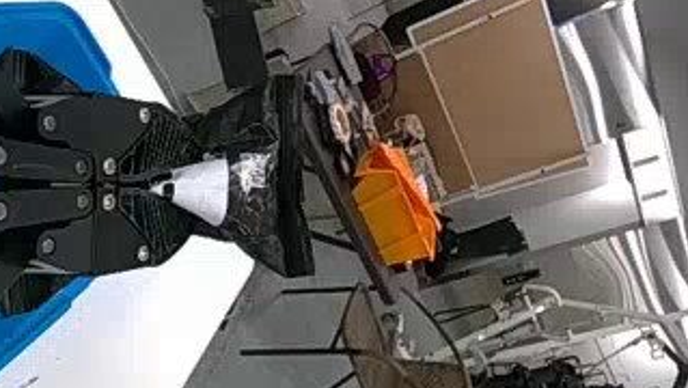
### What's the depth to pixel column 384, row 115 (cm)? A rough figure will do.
Depth: 356 cm.

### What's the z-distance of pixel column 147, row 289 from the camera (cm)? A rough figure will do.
Estimated at 55 cm.

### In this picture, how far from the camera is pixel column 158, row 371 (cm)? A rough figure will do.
The depth is 53 cm.

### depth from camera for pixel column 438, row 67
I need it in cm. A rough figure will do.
Maybe 336 cm.

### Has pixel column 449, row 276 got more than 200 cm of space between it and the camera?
Yes.

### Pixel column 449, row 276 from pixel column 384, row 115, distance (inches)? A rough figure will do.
Just about 91 in.

